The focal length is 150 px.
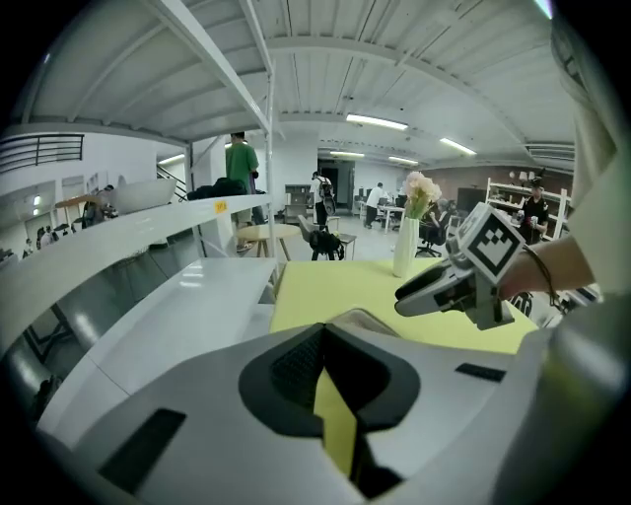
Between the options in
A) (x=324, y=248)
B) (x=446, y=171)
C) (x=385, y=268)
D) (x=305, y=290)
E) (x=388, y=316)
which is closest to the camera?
(x=388, y=316)

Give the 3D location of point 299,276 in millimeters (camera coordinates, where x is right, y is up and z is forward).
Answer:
(-60, -86, 513)

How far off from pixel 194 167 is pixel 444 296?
52.66 inches

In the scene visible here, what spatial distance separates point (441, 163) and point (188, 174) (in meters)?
6.967

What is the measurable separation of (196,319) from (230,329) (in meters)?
0.163

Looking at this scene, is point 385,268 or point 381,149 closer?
point 385,268

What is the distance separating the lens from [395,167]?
4807mm

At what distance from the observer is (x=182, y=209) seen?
0.220 meters

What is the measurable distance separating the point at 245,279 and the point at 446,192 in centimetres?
660.9

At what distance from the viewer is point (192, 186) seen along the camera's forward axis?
819 millimetres

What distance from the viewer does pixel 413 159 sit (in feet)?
14.561

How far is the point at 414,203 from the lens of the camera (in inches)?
16.46

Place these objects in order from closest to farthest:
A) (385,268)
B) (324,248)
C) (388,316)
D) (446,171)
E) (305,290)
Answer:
1. (388,316)
2. (305,290)
3. (385,268)
4. (324,248)
5. (446,171)

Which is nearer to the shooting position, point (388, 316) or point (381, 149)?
point (388, 316)

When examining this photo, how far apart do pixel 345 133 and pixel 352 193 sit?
1952mm

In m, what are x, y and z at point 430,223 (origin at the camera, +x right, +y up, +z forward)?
(2.040, 0.517, 2.269)

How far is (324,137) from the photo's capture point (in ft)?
12.820

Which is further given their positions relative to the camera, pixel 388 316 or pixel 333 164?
pixel 333 164

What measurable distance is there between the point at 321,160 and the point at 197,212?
5400mm

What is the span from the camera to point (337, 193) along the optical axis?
509.2 centimetres

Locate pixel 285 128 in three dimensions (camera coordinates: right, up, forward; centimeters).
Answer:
(-82.4, 328.2, 324.6)

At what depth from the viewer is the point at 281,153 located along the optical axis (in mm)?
3860

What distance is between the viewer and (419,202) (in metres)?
0.411
